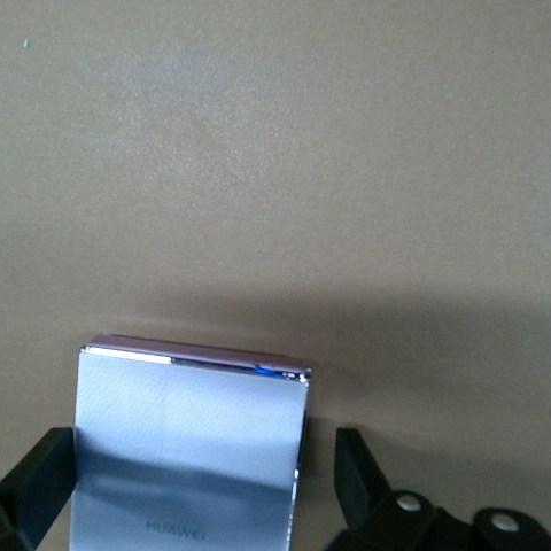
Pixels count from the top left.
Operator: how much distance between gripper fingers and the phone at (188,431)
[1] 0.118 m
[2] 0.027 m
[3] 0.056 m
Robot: [2] 0.027 m
